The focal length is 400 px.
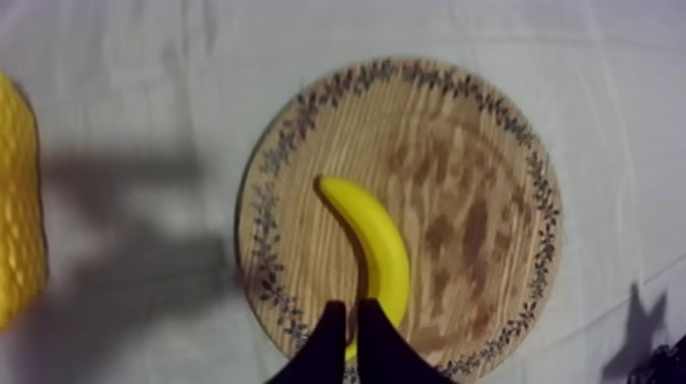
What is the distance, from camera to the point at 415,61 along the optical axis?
15.11 inches

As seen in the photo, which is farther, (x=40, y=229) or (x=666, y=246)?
(x=666, y=246)

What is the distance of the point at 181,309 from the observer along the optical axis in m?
0.32

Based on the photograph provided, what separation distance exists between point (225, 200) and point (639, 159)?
1.829 ft

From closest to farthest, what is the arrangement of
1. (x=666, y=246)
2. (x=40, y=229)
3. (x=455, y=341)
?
(x=40, y=229)
(x=455, y=341)
(x=666, y=246)

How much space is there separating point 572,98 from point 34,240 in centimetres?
61.9

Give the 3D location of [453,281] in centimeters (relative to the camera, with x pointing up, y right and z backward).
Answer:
(-8.6, 11.1, -37.7)

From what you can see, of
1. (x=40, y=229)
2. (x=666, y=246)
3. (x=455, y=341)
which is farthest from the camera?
(x=666, y=246)

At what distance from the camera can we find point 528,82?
426 millimetres

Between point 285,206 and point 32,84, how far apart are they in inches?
11.77

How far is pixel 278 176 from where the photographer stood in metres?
0.34

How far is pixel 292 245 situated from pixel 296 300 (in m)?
0.05

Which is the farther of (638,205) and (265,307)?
(638,205)

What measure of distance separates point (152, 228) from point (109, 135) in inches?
3.84

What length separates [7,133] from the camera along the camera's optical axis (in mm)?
226

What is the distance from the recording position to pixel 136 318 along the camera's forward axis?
0.31 meters

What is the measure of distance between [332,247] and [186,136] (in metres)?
0.17

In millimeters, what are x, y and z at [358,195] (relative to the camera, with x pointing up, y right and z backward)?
(0, 14, -350)

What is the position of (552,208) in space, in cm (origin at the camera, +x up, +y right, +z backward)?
(-1.5, 23.9, -40.4)

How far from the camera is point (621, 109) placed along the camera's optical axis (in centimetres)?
46.7

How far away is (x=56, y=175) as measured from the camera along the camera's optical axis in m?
0.30

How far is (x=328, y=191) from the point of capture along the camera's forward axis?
348 millimetres

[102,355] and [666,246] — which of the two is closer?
[102,355]
